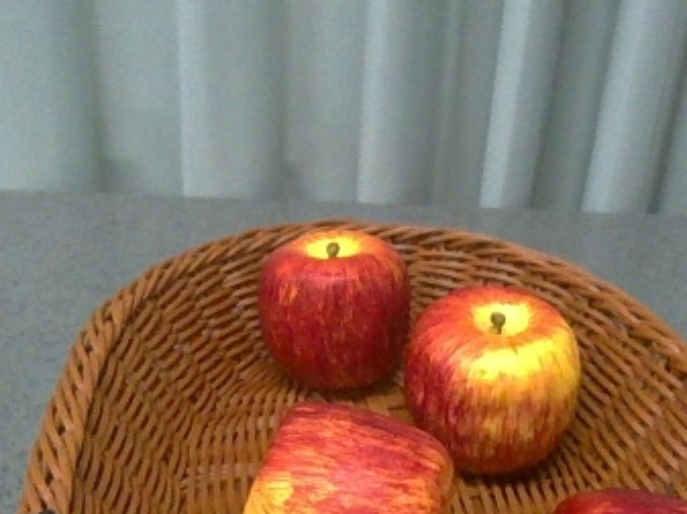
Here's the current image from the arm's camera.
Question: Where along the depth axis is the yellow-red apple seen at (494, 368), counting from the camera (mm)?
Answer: Roughly 298 millimetres

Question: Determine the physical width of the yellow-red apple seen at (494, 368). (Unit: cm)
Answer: Roughly 6.7 centimetres

